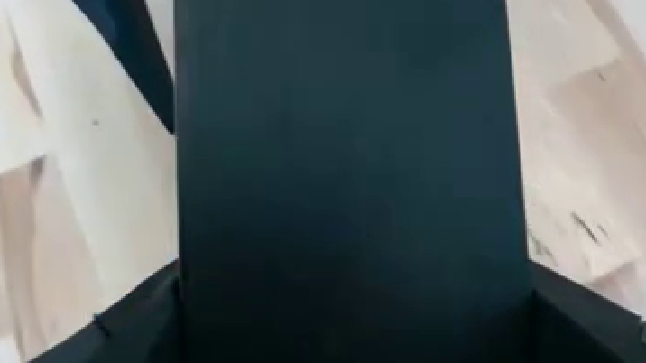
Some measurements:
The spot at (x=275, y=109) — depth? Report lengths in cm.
Looks like 8.9 cm.
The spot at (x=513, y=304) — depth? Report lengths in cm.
Looks like 8.8 cm.
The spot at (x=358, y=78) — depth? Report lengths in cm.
Looks like 9.1 cm.
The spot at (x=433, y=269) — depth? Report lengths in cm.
Looks like 8.8 cm.
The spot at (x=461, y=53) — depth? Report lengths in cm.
Looks like 9.3 cm.
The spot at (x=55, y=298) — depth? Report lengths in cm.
Looks like 26.4 cm.
